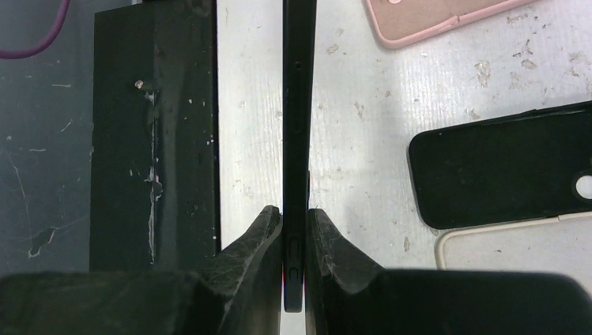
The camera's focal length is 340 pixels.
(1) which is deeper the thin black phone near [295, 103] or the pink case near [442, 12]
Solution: pink case
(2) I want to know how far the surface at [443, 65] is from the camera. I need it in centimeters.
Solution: 27.5
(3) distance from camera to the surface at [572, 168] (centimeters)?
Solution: 24.1
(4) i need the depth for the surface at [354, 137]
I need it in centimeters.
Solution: 28.5
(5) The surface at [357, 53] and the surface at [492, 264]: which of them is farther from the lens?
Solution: surface at [357, 53]
